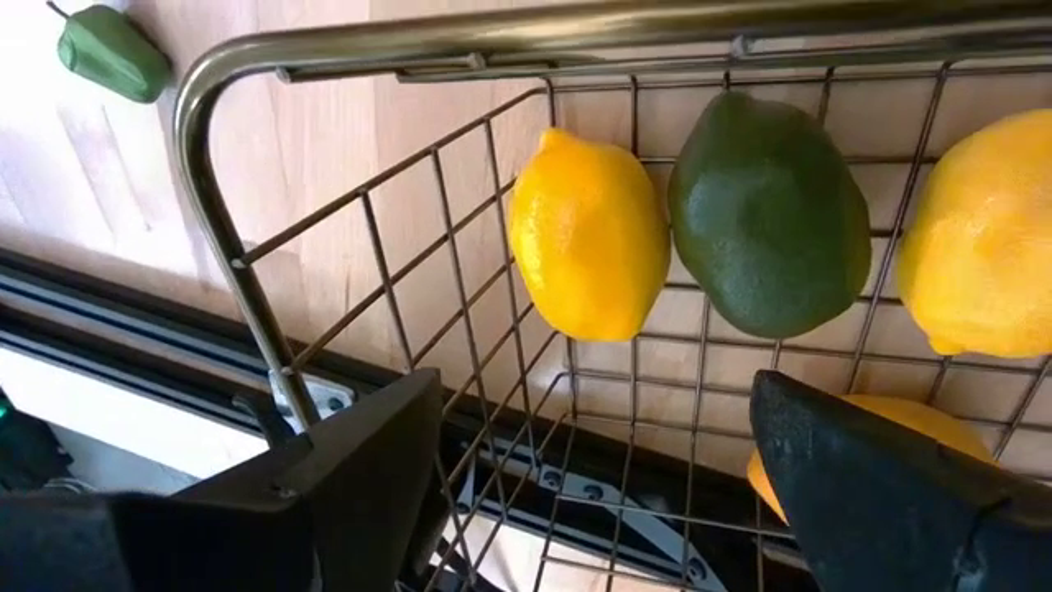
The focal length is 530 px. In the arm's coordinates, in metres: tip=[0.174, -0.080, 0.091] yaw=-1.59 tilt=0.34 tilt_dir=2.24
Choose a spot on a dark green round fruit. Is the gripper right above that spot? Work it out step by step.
Dark green round fruit: at (768, 212)
Going straight down, the gripper lands at: (619, 263)
Error right in the picture ~ 0.038 m
Error up in the picture ~ 0.021 m
Picture right, in the arm's axes = (cos(yaw), sin(yaw)) = (cos(-1.59), sin(-1.59)) = (-0.019, -1.000)
Picture up, in the arm's axes = (-sin(yaw), cos(yaw)) = (1.000, -0.019)
Move = error right * picture right + error up * picture up = 0.038 * (-0.019, -1.000) + 0.021 * (1.000, -0.019) = (0.020, -0.038) m
New position = tip + move = (0.174, -0.080) + (0.020, -0.038) = (0.194, -0.118) m
Length of the move = sqrt(0.020**2 + (-0.038)**2) = 0.043 m
Lined up (within 0.02 m)? 0.043 >= 0.02, so no
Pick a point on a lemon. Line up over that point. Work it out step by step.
Lemon: at (589, 229)
Going straight down, the gripper lands at: (619, 263)
Error right in the picture ~ -0.009 m
Error up in the picture ~ 0.010 m
Picture right, in the arm's axes = (cos(yaw), sin(yaw)) = (cos(-1.59), sin(-1.59)) = (-0.019, -1.000)
Picture up, in the arm's axes = (-sin(yaw), cos(yaw)) = (1.000, -0.019)
Move = error right * picture right + error up * picture up = -0.009 * (-0.019, -1.000) + 0.010 * (1.000, -0.019) = (0.010, 0.009) m
New position = tip + move = (0.174, -0.080) + (0.010, 0.009) = (0.184, -0.071) m
Length of the move = sqrt(0.010**2 + 0.009**2) = 0.013 m
Already lined up (within 0.02 m)? 0.013 < 0.02, so yes
